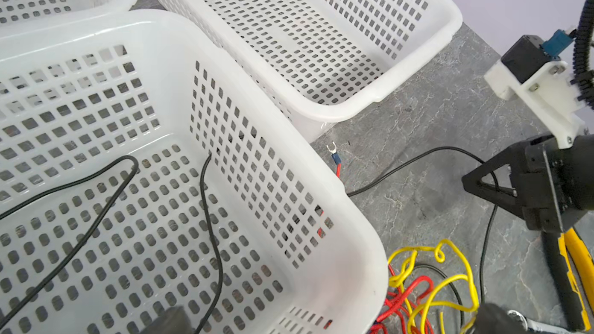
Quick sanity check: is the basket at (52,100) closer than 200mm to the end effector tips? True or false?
False
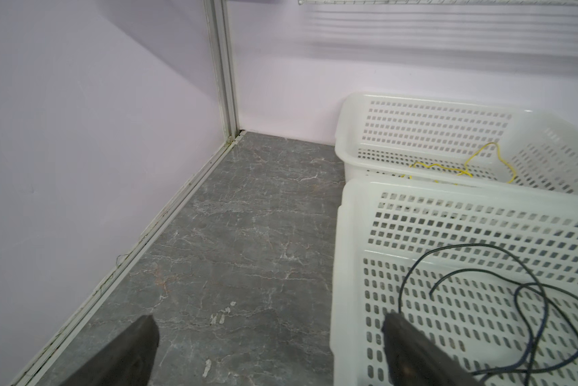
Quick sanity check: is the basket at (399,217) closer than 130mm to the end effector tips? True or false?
False
